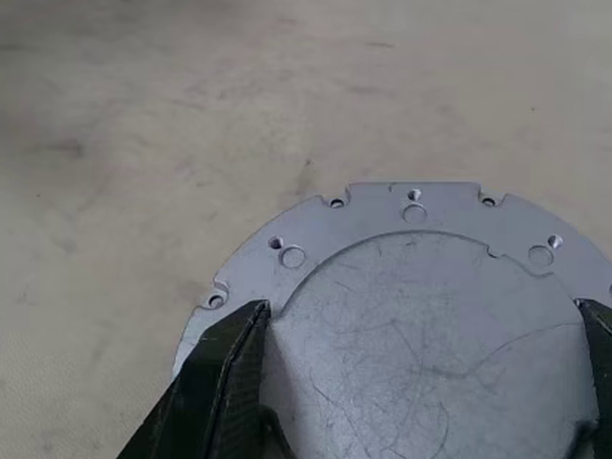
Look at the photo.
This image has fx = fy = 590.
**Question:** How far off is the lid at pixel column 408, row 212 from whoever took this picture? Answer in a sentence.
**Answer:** The lid at pixel column 408, row 212 lies at roughly 11.5 cm from the camera.

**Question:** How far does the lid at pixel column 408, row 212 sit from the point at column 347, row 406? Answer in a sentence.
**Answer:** The real-world distance between the point at column 347, row 406 and the lid at pixel column 408, row 212 is approximately 4.0 cm.

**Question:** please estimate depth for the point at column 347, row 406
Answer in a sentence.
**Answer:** From where the picture was taken, the point at column 347, row 406 is about 9.3 cm away.

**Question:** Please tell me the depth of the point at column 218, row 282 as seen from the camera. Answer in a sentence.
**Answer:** The depth of the point at column 218, row 282 is 11.3 cm.

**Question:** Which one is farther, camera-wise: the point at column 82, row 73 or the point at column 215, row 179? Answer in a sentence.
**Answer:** Comparing the point at column 215, row 179 and the point at column 82, row 73, the more distant object is the point at column 82, row 73.

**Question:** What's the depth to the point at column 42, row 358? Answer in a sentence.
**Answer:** From where the picture was taken, the point at column 42, row 358 is about 13.9 cm away.

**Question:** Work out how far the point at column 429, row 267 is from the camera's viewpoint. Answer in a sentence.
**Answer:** Along the camera's viewing axis, the point at column 429, row 267 is 10.5 cm out.

